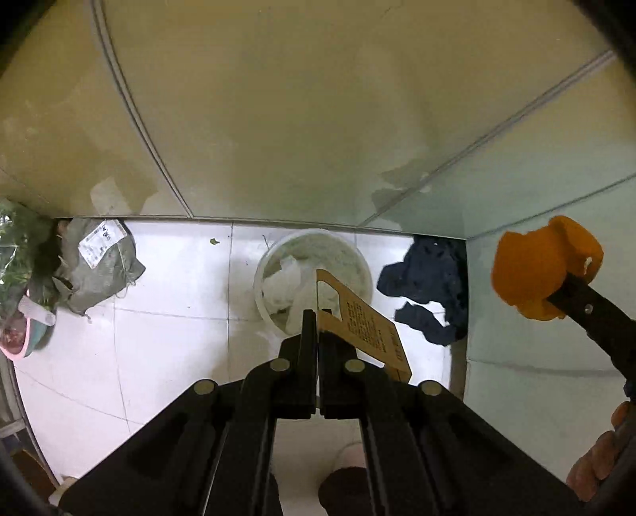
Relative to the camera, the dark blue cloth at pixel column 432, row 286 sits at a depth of 55.9 cm.
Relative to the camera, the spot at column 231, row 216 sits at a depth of 45.2 cm.
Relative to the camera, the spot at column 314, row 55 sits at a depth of 12.4 cm.
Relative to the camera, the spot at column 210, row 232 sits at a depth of 44.9 cm.
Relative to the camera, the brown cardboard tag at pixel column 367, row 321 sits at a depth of 13.1 cm.
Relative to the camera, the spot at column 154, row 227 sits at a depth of 41.7 cm.
